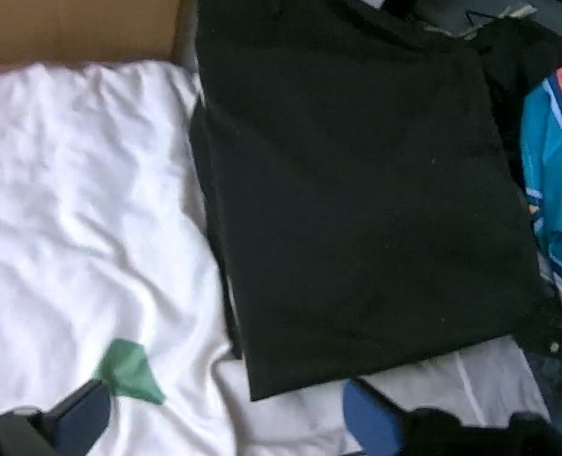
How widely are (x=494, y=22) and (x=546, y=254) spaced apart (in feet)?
0.973

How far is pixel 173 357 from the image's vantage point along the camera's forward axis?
26.8cm

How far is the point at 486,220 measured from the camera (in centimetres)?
34.0

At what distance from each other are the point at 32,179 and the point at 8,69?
139 millimetres

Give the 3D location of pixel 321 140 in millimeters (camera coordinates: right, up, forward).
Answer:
(30, 62, 318)

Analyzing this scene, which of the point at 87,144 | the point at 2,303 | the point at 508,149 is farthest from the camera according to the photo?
the point at 508,149

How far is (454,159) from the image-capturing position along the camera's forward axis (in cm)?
35.4

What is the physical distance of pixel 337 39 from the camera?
36.5cm

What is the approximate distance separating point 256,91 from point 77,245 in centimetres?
16.8

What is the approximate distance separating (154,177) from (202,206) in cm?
4.1

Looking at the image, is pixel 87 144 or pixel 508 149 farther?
pixel 508 149

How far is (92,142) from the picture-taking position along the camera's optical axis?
0.320m

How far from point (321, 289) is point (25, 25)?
35.4 centimetres

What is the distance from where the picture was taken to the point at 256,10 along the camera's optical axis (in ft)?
1.139

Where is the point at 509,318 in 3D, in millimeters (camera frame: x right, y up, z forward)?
(187, -67, 326)

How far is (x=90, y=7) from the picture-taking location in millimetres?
345

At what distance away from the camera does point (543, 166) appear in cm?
37.6

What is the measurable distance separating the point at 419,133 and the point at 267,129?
12.9 centimetres

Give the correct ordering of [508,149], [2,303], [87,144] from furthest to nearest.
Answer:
[508,149] > [87,144] > [2,303]

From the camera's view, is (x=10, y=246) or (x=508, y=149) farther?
(x=508, y=149)

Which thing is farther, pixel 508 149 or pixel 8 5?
pixel 508 149

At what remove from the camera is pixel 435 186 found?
1.097ft

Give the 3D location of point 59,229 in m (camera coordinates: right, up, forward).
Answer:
(-0.152, 0.002, 0.285)
